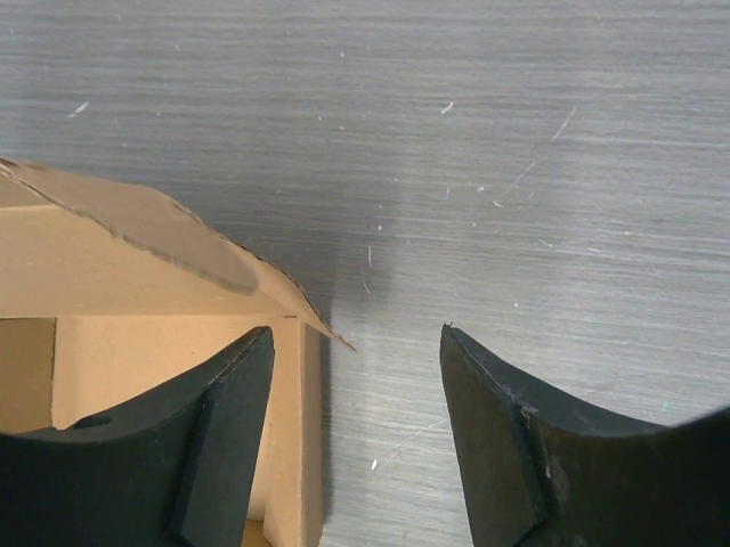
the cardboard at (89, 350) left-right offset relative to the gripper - 10 inches to the left.
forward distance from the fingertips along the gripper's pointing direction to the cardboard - 5 inches.
